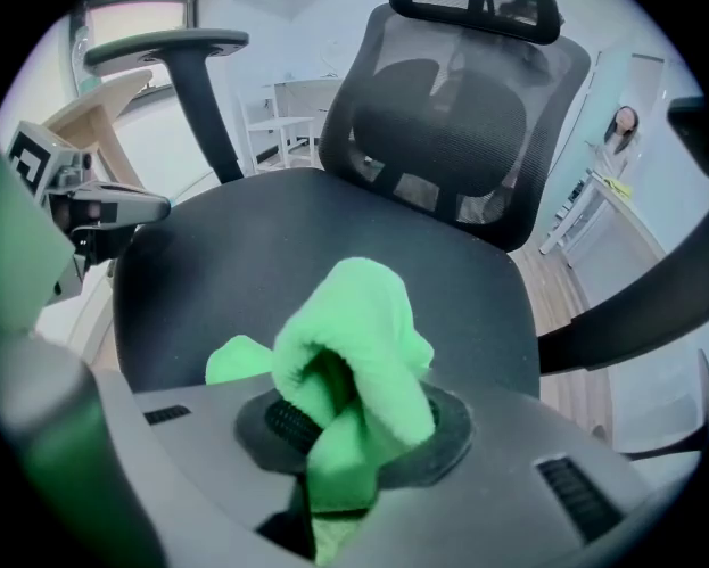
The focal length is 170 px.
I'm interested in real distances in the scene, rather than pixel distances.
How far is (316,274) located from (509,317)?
0.20 m

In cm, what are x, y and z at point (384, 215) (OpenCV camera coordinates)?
(4.3, -9.8, 23.3)

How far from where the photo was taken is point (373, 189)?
15.90 inches

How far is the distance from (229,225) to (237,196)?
78 mm

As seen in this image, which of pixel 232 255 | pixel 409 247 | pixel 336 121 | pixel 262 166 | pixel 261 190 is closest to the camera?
pixel 232 255

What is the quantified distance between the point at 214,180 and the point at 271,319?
1625 millimetres

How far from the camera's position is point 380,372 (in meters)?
0.06

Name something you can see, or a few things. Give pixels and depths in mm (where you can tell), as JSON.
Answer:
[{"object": "black seat", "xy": [277, 239], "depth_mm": 175}, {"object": "green cloth", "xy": [357, 332]}]

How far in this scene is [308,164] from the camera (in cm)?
134.1

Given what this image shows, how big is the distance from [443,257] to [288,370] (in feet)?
0.62

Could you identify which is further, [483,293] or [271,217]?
[271,217]

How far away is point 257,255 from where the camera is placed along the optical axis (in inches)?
6.18

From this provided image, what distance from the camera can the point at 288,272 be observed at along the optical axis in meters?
0.15

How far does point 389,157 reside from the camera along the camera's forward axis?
0.31 metres

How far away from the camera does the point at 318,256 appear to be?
0.17m

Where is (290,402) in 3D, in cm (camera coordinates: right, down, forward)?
(-2.9, 5.5, 6.8)

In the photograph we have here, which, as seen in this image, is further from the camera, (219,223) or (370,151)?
(370,151)

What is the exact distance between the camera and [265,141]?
4.265 feet
